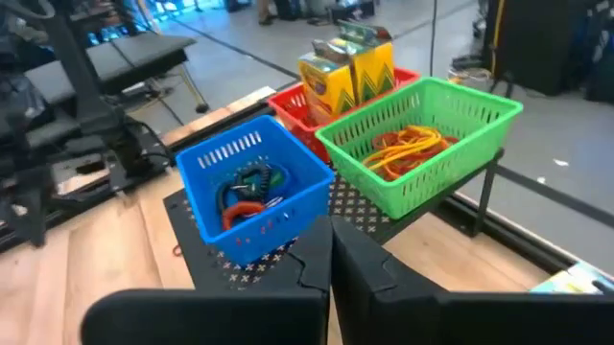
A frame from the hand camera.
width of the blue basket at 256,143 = 11.2 cm.
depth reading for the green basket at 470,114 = 30.8 cm.
